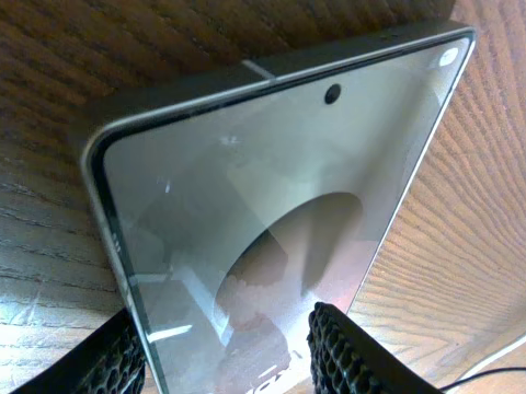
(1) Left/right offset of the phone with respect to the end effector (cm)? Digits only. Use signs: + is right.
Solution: +0.5
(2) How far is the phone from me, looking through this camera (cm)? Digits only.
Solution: 6.6
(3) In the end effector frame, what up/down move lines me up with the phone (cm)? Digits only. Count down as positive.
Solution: -4.9
